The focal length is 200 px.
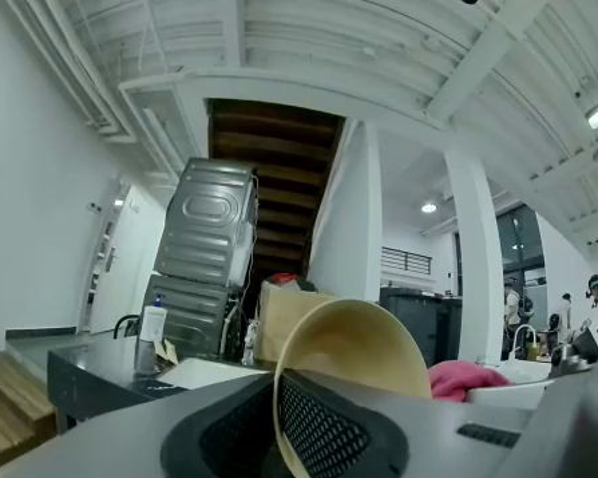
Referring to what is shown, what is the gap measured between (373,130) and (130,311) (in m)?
3.816

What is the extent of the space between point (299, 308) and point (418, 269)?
12.024 ft

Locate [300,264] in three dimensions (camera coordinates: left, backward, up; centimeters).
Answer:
(-2.1, -282.0, -35.6)

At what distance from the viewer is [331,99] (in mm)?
1465

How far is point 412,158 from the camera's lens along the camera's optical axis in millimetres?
2204

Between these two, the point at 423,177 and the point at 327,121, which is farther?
the point at 423,177

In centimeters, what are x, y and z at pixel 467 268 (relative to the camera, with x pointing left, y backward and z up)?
(-128.3, -129.9, -18.4)

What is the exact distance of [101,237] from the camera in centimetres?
180.5

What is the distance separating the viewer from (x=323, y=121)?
1.836 metres

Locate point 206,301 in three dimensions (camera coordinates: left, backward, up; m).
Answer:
(0.515, -1.017, -0.345)

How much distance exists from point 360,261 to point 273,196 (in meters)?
1.320

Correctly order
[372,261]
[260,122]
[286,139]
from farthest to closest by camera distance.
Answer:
[286,139] > [260,122] > [372,261]

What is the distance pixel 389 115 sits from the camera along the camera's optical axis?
1513 millimetres

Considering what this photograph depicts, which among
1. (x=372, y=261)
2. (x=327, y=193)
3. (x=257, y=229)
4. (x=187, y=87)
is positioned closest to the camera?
(x=372, y=261)

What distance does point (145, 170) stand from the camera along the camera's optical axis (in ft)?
8.057

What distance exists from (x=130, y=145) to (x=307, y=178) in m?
2.239

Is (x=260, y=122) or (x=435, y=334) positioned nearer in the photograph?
(x=435, y=334)

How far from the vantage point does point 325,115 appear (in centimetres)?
183.0

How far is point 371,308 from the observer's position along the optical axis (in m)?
0.134

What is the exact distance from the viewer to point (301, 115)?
1814 millimetres

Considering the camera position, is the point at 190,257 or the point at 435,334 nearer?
the point at 190,257

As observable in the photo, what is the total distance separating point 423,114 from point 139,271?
398.3 centimetres

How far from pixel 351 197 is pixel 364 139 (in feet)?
1.616
